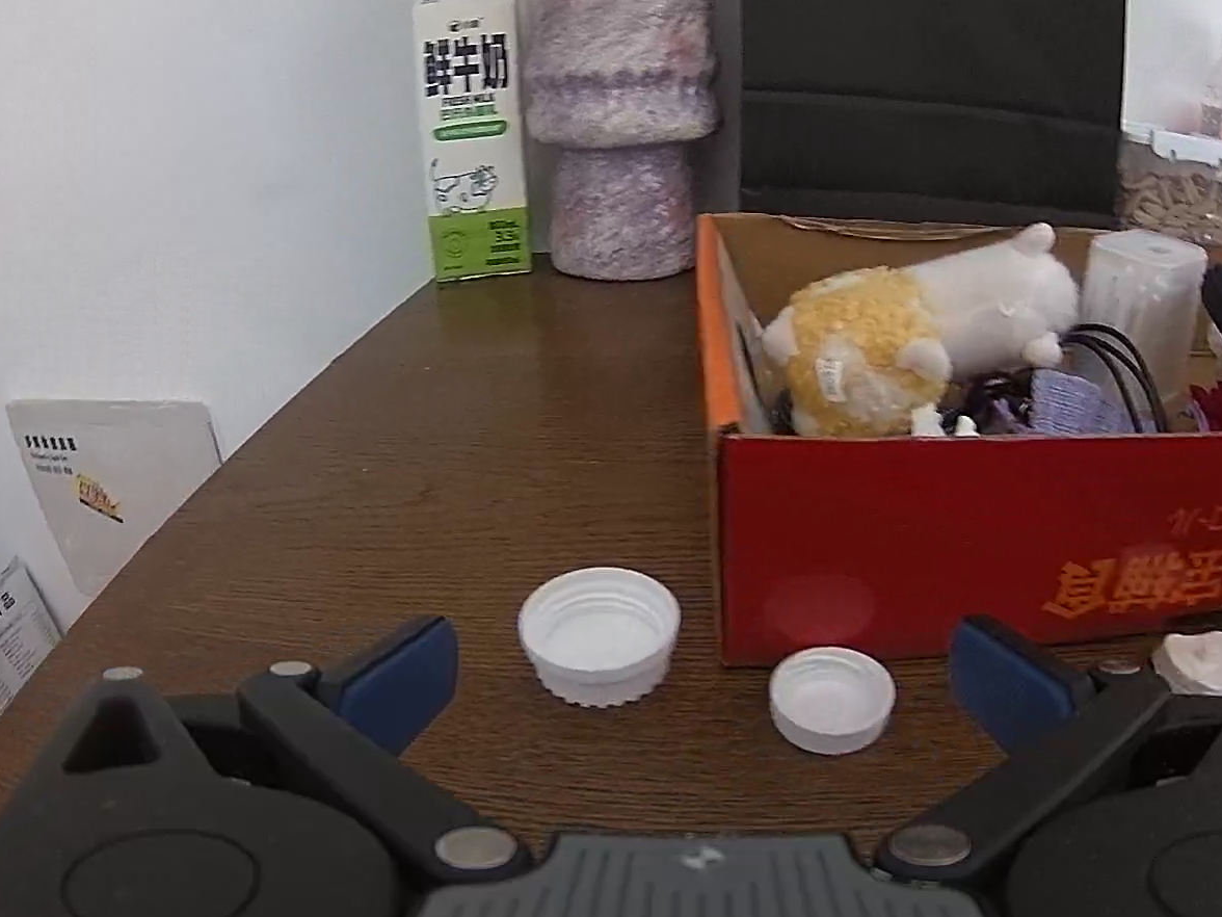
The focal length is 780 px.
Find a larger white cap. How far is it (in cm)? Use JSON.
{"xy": [601, 652], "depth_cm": 18.6}
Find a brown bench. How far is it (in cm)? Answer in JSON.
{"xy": [463, 463], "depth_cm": 30.2}
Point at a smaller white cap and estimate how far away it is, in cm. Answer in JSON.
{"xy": [832, 699], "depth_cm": 17.9}
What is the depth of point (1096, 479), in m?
0.174
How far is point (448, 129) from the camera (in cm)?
48.5
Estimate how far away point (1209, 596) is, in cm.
19.4
